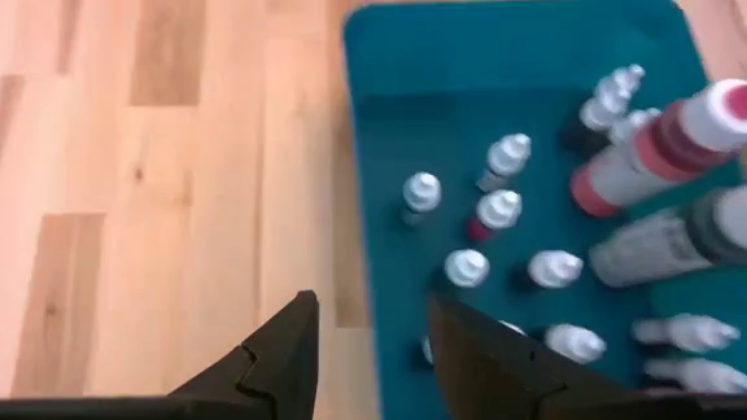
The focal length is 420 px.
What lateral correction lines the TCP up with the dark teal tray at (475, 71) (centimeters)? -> Right: 8.2 cm
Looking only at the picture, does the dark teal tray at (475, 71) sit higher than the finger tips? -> Yes
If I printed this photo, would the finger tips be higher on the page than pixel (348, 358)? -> Yes
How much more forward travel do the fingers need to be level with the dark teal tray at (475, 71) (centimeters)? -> 19.5 cm
